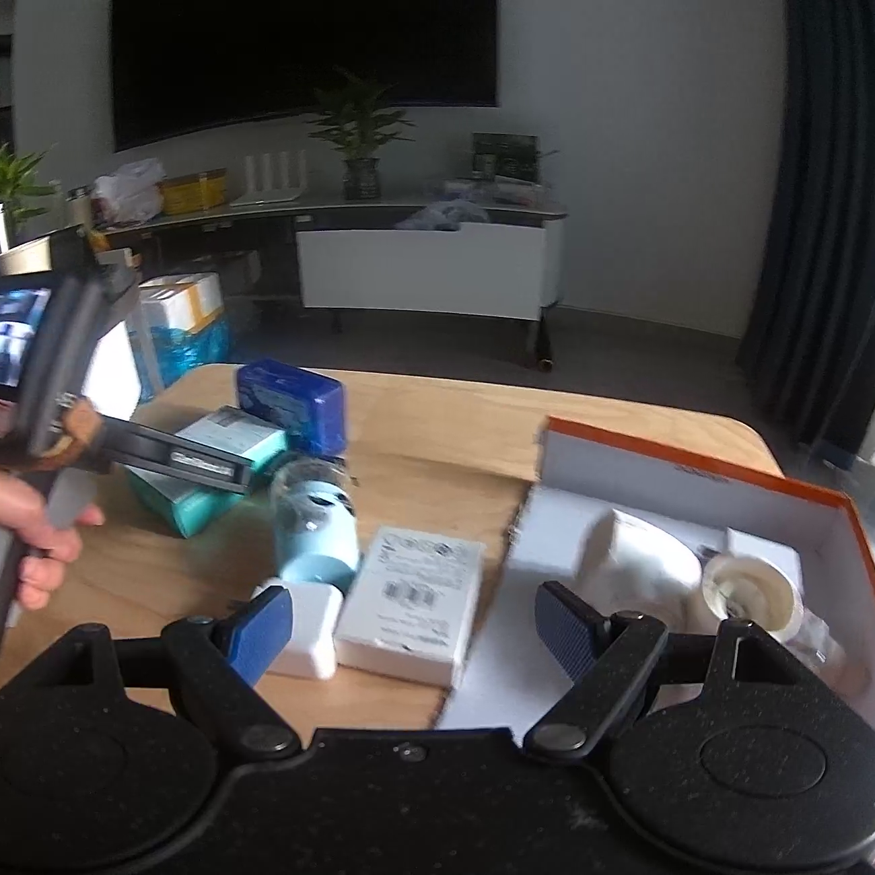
Prompt: At which pixel can you see a white box, and how far away, in cm? Answer in JSON.
Response: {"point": [410, 606], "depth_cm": 22.6}

Prompt: Locate the open orange-rimmed box and estimate the distance from the camera (cm). Answer in JSON.
Response: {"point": [706, 472], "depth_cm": 28.3}

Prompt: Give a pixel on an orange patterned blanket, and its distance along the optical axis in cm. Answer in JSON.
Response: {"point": null, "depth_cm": null}

